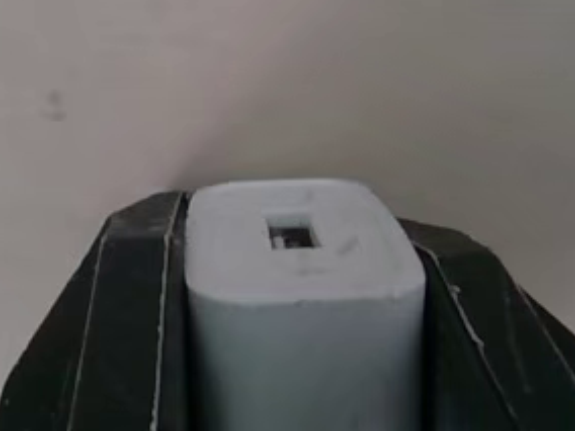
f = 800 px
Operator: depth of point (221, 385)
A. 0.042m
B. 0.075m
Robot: B
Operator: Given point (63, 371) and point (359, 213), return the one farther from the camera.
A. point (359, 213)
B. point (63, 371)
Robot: A
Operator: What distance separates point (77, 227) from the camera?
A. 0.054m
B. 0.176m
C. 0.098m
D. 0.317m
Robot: C
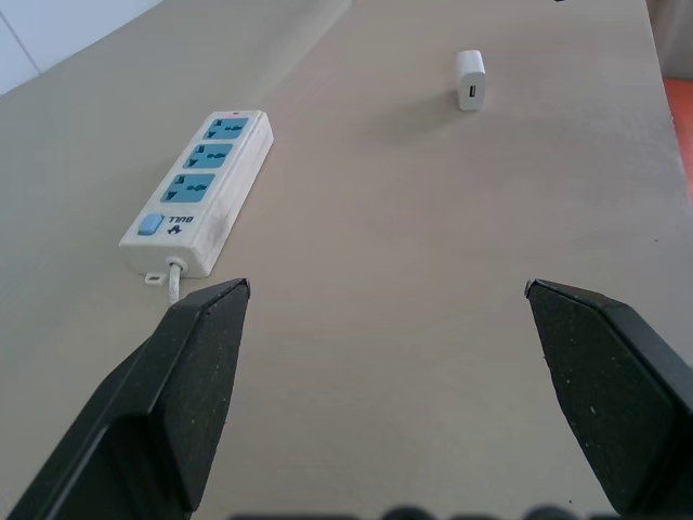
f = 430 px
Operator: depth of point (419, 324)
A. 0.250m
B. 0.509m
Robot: A
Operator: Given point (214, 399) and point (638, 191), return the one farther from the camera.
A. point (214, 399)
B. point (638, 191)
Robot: B
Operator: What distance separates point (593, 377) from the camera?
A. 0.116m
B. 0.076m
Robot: B
